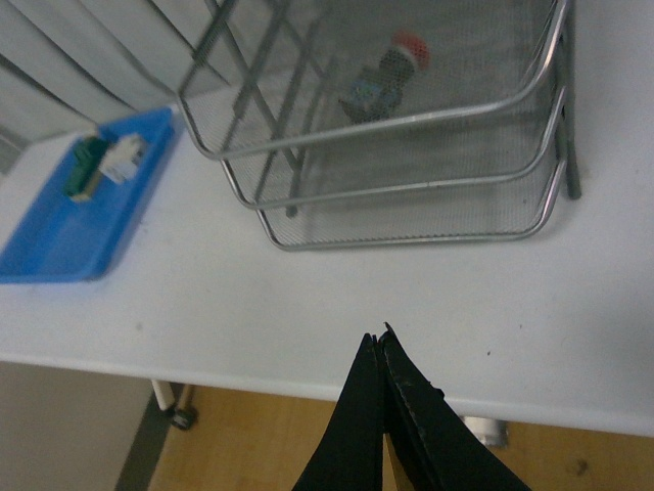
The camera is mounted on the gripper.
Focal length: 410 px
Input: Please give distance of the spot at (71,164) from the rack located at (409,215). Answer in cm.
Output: Going straight from the spot at (71,164) to the rack located at (409,215) covers 66.3 cm.
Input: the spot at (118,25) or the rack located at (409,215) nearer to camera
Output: Of the spot at (118,25) and the rack located at (409,215), the one in front from the camera's view is the rack located at (409,215).
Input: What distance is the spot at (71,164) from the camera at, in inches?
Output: The camera sees the spot at (71,164) at a depth of 29.0 in.
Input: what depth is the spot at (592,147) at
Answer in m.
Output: The camera sees the spot at (592,147) at a depth of 0.337 m.
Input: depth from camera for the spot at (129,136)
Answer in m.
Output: The estimated depth of the spot at (129,136) from the camera is 0.639 m.
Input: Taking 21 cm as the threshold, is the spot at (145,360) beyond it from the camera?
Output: Yep.
